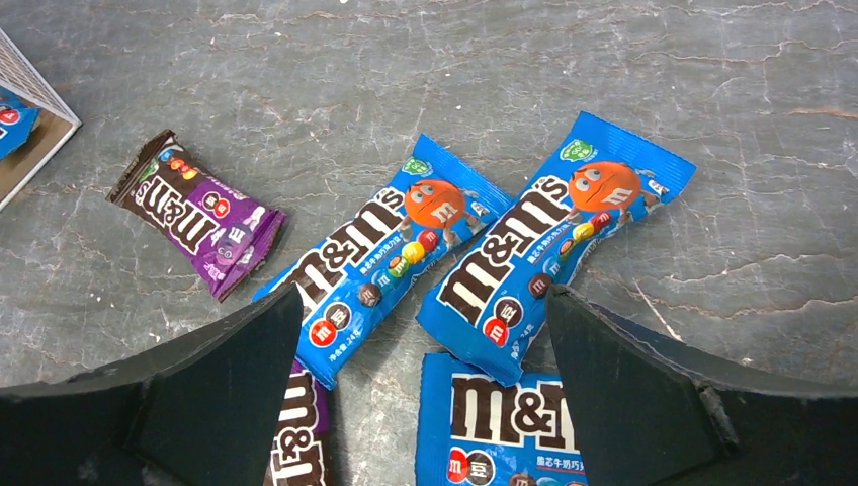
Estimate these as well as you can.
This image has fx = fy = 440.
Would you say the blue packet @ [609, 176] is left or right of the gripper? Right, no doubt.
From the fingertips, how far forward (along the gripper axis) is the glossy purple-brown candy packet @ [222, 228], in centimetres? The glossy purple-brown candy packet @ [222, 228] is 8.6 centimetres ahead.
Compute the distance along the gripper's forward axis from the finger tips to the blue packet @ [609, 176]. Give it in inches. Roughly 2.9 inches ahead of the tips.
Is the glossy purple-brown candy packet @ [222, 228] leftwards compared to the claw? yes
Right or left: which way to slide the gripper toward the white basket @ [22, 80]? That's left.
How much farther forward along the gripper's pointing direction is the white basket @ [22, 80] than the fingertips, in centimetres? 22.1 centimetres more.
